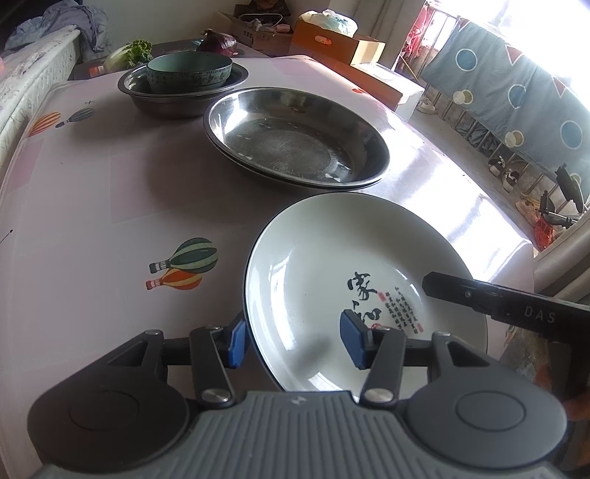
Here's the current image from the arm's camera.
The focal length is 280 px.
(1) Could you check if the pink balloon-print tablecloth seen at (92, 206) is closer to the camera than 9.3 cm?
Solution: No
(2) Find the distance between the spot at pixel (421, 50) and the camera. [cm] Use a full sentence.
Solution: The camera sees the spot at pixel (421, 50) at a depth of 190.6 cm.
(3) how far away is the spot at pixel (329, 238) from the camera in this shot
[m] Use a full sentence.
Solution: The z-distance from the camera to the spot at pixel (329, 238) is 0.202 m.
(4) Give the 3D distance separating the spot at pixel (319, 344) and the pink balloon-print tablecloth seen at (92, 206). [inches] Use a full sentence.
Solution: The actual distance between the spot at pixel (319, 344) and the pink balloon-print tablecloth seen at (92, 206) is close to 8.4 in.
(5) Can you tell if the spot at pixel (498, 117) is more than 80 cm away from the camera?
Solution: Yes
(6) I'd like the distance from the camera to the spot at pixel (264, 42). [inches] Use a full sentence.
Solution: Measured from the camera, the spot at pixel (264, 42) is 50.4 in away.
